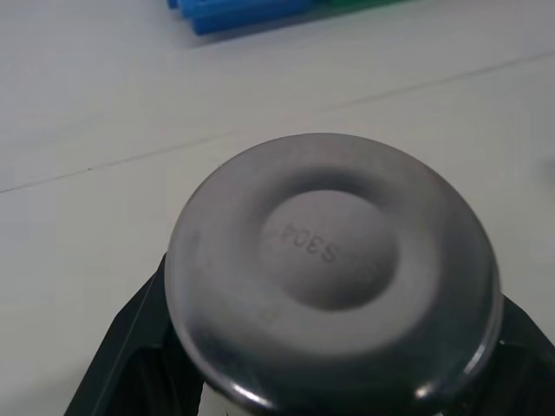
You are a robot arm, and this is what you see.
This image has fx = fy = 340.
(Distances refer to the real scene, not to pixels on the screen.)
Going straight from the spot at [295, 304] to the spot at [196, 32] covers 0.267 meters.
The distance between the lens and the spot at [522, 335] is 0.061 meters.
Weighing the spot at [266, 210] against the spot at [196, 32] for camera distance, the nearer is the spot at [266, 210].
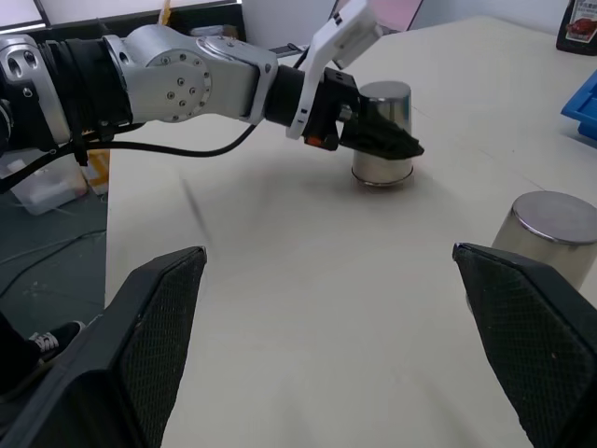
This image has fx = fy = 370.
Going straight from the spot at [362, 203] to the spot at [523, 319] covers 0.274 meters.
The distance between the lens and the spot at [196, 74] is 0.267 meters.
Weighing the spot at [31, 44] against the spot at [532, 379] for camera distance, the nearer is the spot at [532, 379].
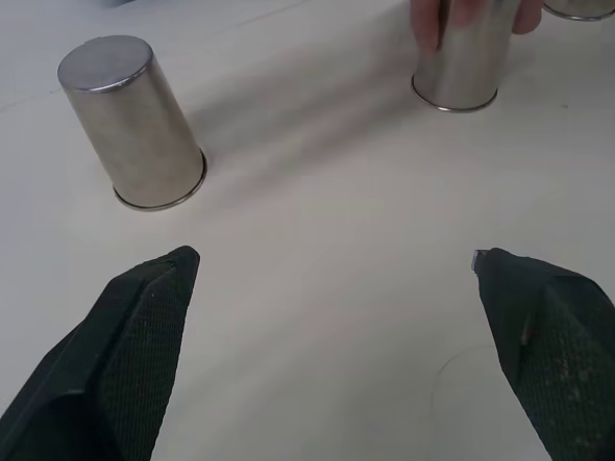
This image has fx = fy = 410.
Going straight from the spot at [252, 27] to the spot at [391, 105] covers 0.155 meters.
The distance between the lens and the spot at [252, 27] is 0.355 meters.
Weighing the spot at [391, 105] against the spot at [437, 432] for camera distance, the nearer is the spot at [437, 432].
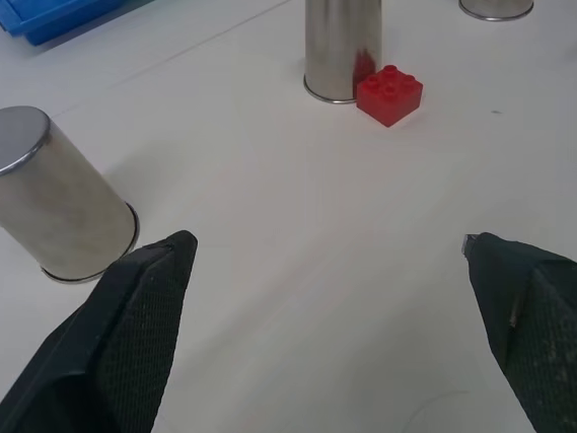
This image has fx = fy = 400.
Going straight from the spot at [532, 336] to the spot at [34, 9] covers 0.444 meters.
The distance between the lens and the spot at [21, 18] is 0.351 meters.
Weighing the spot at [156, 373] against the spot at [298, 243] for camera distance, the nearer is the spot at [156, 373].
